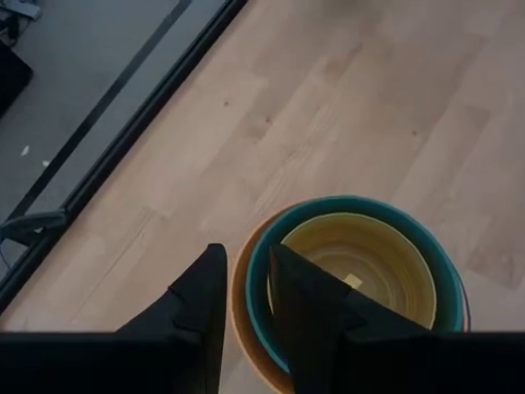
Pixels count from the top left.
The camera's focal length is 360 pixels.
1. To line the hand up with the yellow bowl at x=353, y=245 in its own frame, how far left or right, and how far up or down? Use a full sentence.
Move the gripper 4.2 inches to the right and 3.5 inches down.
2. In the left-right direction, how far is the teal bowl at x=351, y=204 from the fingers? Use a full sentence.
Lining my fingers up with the teal bowl at x=351, y=204 takes a sideways move of 3.9 inches to the right.
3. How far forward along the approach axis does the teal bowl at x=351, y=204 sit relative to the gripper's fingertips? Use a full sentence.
The forward offset of the teal bowl at x=351, y=204 from the gripper's fingertips along the gripper's pointing direction is 7.1 inches.
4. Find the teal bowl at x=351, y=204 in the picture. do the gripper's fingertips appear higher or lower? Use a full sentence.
In the picture, the gripper's fingertips appear lower than the teal bowl at x=351, y=204.
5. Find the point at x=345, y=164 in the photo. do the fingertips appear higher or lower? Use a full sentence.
In the photo, the fingertips appear lower than the point at x=345, y=164.
